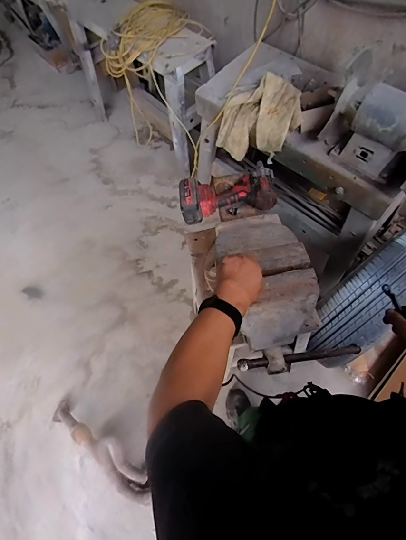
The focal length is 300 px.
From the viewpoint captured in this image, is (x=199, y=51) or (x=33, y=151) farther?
(x=33, y=151)

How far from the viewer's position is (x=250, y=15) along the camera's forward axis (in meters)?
1.484

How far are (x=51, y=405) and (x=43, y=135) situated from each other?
1.841 meters

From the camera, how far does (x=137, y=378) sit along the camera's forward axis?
148.1cm

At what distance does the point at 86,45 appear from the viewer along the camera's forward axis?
1.778 meters

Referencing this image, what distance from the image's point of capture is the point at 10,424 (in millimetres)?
1415

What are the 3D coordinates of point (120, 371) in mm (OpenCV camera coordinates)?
(-411, 506, 1496)

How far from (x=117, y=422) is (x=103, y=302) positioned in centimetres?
59.5

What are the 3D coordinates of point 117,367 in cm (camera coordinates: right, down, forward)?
(-42.6, 48.6, 150.1)

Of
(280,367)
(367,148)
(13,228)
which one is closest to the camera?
(280,367)

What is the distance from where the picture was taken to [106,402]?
1.475m

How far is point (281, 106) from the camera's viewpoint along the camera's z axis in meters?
1.149

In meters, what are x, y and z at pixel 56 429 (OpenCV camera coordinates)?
(-0.675, 0.737, 1.388)

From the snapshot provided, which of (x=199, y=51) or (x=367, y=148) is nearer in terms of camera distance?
(x=367, y=148)

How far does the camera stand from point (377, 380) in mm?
1271

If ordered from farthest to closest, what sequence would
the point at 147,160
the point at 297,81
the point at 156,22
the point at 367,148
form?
1. the point at 147,160
2. the point at 156,22
3. the point at 297,81
4. the point at 367,148

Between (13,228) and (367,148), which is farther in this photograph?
(13,228)

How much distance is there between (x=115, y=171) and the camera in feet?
7.115

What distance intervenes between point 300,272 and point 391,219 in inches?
50.20

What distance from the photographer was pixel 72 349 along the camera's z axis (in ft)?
5.103

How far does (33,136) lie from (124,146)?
0.660m

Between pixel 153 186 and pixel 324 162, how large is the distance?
117.7cm

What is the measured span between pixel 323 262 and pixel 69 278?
1.394 metres
